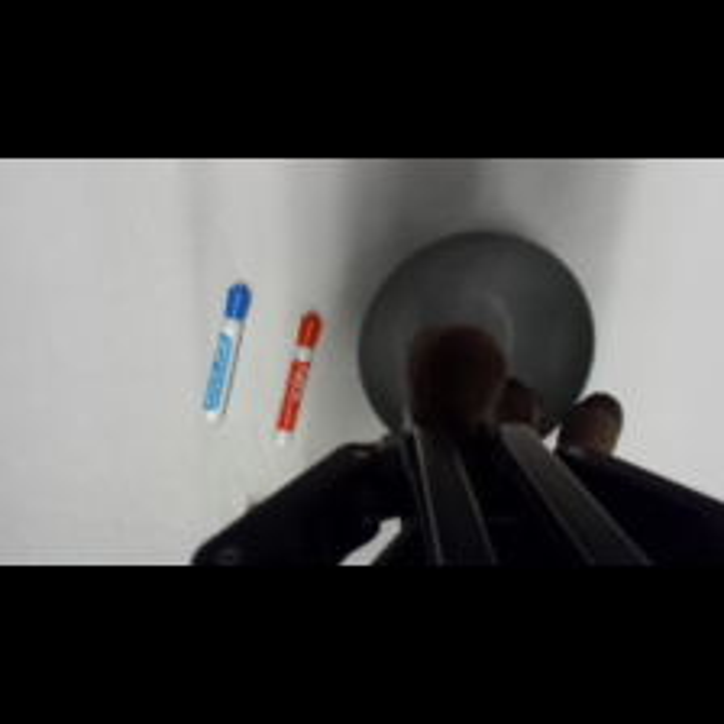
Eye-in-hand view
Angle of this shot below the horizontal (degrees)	79
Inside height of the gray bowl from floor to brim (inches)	2.2
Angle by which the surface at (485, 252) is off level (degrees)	62
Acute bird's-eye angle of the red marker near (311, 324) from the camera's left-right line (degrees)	74
